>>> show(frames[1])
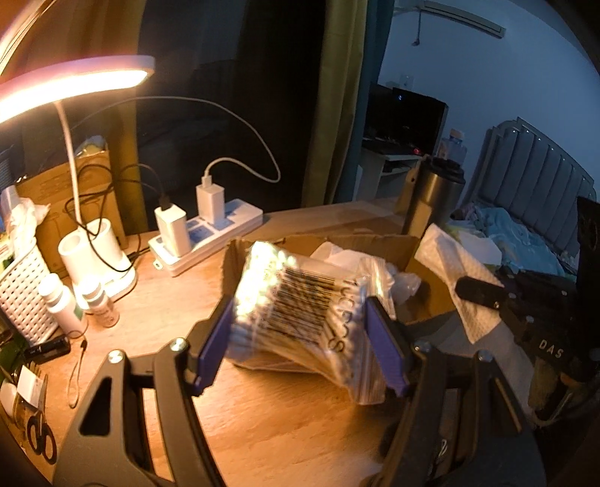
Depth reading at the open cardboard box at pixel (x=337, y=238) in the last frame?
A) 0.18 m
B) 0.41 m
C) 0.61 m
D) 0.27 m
D

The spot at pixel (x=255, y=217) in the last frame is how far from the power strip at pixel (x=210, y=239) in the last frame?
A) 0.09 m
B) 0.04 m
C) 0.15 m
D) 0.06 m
A

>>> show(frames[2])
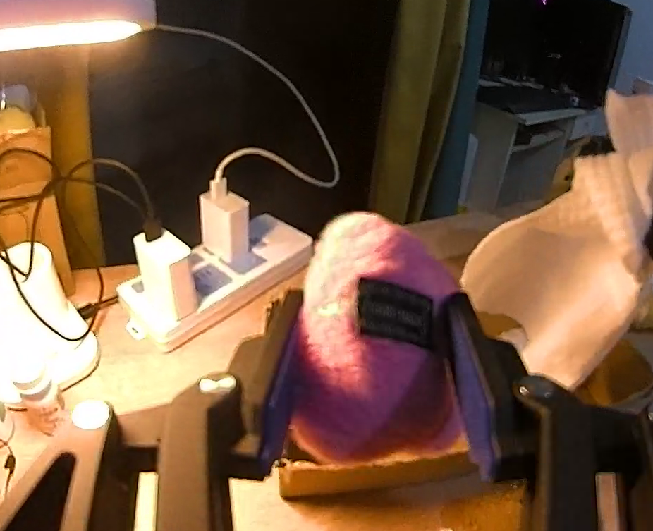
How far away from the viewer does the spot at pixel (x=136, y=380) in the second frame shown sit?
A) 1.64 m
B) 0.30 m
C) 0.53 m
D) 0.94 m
B

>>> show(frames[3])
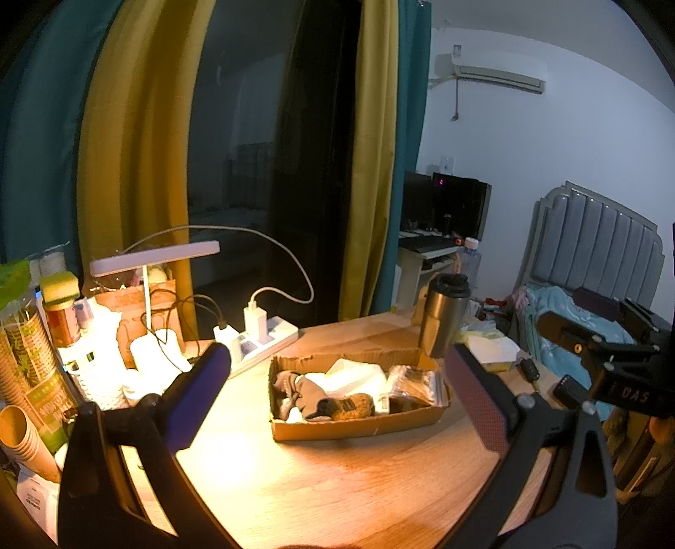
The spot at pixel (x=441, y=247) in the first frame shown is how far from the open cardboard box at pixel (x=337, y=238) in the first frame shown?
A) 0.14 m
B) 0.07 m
A

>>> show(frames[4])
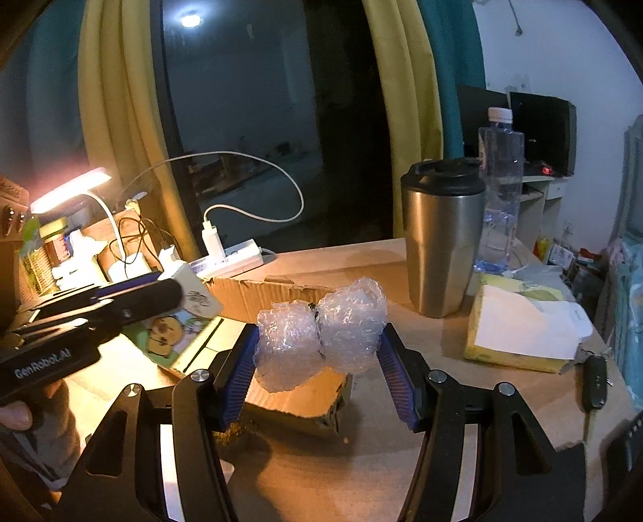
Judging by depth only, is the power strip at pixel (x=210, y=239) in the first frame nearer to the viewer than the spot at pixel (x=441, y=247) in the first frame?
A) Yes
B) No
B

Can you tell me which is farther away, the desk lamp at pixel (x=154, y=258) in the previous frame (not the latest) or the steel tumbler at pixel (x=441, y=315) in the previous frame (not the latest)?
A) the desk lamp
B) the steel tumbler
B

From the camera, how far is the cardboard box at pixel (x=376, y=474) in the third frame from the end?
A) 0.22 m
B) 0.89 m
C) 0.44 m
A

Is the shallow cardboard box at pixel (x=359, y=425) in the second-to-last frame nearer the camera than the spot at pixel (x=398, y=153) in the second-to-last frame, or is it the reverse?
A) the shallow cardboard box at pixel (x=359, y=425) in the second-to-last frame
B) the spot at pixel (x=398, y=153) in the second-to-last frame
A

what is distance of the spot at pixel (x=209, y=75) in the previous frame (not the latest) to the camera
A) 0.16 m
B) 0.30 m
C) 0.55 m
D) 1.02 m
C

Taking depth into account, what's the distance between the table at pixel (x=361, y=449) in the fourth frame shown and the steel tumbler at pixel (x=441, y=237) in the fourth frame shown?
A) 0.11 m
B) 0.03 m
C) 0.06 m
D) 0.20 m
D

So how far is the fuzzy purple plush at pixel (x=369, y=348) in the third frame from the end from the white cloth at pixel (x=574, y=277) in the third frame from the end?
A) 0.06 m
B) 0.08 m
B

